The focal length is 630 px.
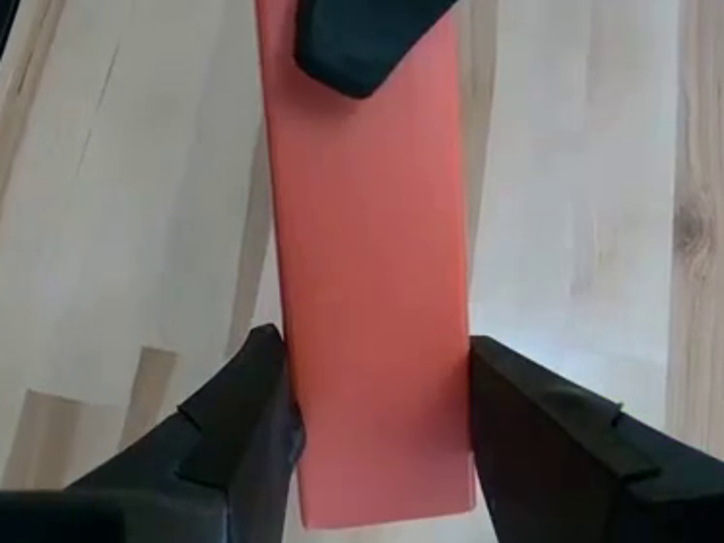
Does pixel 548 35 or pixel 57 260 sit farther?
pixel 548 35

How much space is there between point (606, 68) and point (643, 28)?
30mm

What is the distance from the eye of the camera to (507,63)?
301mm

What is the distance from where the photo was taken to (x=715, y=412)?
27.4 cm

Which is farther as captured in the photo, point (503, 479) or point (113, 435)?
point (113, 435)

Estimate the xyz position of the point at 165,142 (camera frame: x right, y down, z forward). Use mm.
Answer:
(-89, -59, 280)

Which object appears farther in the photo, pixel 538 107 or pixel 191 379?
pixel 538 107

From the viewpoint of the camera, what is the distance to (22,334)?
0.26 m

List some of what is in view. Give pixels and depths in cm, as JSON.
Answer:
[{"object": "long red block", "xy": [367, 229], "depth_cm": 9.5}]

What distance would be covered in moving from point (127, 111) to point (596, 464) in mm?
270

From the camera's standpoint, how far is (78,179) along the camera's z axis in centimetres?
27.3

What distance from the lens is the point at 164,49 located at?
289 mm

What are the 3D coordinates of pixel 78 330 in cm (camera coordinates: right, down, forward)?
(-12.0, 2.5, 25.9)

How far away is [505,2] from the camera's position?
30.8 cm

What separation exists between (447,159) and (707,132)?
0.26 metres

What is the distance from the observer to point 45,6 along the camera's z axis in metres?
0.29

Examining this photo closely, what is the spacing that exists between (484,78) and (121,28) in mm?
174

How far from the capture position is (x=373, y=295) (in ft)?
0.32
